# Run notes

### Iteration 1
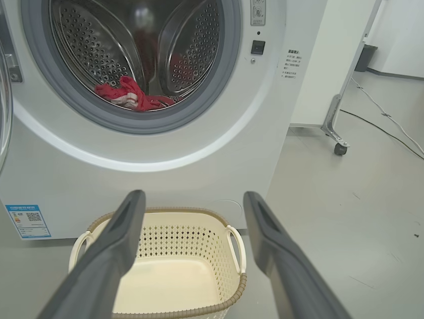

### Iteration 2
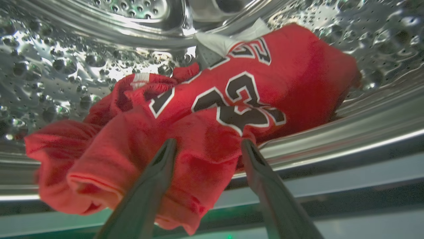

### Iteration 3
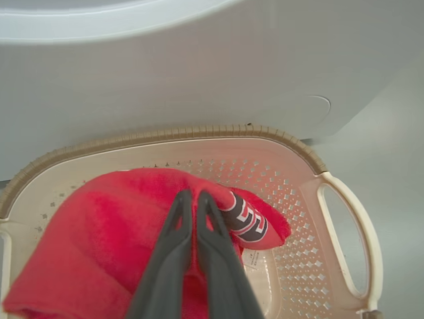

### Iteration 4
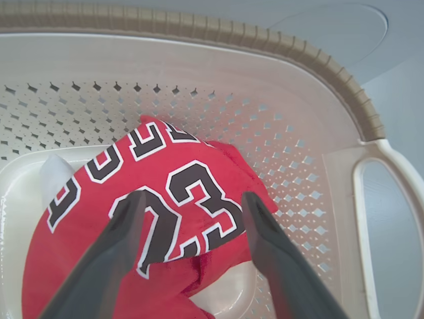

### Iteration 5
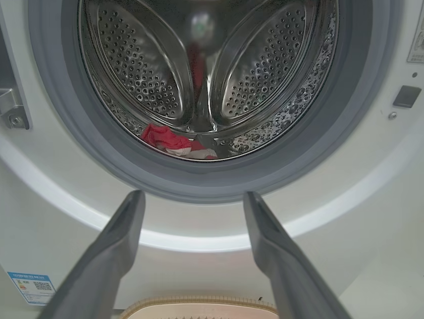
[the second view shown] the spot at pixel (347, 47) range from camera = 0.21 meters.
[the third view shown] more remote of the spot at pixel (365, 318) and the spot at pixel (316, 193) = The spot at pixel (316, 193).
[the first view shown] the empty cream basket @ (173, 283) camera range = 0.52 meters.
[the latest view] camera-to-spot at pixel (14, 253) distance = 0.32 meters.
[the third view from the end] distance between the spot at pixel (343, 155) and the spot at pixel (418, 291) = 0.21 meters.
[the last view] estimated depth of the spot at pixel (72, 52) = 0.23 meters.
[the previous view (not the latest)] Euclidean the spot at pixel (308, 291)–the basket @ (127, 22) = 0.13 meters.
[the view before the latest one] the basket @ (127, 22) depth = 0.12 meters.
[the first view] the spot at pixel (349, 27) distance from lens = 1.01 meters.
